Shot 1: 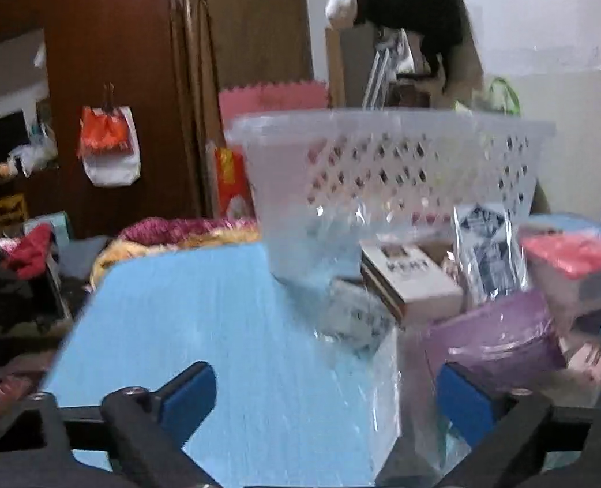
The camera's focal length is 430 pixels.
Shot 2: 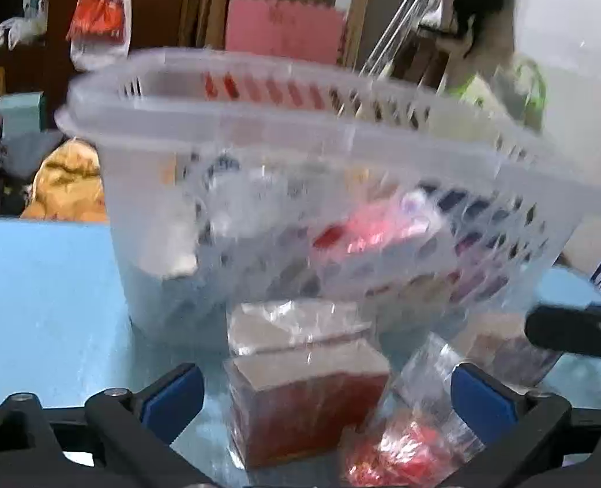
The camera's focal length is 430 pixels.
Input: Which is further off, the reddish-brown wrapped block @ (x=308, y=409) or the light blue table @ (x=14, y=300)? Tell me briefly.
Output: The light blue table lies farther out.
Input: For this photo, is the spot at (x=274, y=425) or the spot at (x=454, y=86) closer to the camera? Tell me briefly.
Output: Going with the spot at (x=274, y=425).
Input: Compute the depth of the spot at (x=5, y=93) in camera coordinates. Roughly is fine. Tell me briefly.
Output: It's about 190 cm away.
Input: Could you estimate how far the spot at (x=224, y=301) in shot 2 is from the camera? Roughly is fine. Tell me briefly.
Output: 20 cm, roughly.
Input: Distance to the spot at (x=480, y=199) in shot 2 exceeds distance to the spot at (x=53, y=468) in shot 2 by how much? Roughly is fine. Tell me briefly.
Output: The spot at (x=480, y=199) in shot 2 sits 12 cm further back.
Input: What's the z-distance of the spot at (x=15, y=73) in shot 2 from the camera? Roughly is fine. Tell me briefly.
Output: 187 cm or so.
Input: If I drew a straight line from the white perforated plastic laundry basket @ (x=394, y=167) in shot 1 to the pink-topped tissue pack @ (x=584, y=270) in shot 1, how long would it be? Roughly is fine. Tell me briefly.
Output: They're about 16 cm apart.
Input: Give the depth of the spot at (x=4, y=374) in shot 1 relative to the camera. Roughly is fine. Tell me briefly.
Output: 73 cm.
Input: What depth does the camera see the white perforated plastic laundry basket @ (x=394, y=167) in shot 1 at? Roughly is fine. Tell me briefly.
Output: The depth is 31 cm.
